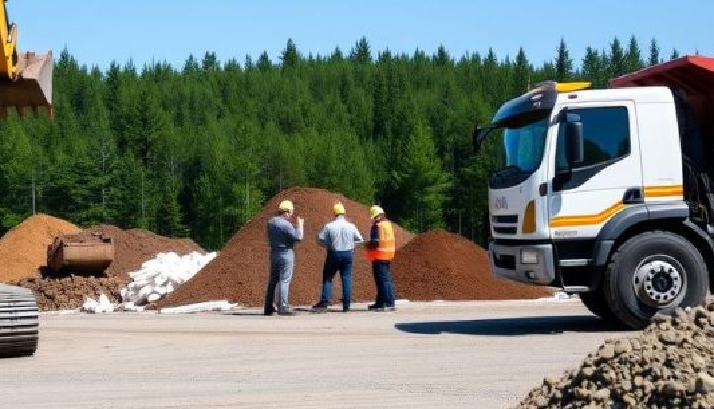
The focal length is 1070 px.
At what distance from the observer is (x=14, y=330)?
11751 mm

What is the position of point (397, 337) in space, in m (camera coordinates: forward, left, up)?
(13.12, -0.49, -1.62)

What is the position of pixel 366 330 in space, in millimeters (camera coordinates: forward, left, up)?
(14050, -122, -1647)

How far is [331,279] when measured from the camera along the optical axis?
1800 cm

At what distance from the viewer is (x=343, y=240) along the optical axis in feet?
56.6

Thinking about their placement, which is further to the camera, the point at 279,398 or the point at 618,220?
the point at 618,220

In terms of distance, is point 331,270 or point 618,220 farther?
point 331,270

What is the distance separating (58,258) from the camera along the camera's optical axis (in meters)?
22.4

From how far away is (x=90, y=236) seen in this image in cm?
2355

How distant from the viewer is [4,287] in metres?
12.2

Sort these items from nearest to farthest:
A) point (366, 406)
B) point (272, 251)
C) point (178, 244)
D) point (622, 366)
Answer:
point (622, 366) → point (366, 406) → point (272, 251) → point (178, 244)

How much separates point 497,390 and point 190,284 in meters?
12.5

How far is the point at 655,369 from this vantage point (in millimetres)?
4289

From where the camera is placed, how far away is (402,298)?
19772mm

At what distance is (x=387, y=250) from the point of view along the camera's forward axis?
17.3 m

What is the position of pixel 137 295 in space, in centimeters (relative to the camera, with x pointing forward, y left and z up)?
(2109, 433, -179)

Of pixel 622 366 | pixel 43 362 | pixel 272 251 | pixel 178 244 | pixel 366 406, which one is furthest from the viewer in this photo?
pixel 178 244

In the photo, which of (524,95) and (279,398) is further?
(524,95)

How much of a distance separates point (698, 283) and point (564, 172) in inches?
76.0

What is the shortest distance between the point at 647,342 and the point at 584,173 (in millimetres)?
7593

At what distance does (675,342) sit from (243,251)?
1721 cm

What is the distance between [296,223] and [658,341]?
13114mm

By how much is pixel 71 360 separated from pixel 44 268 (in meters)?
11.9
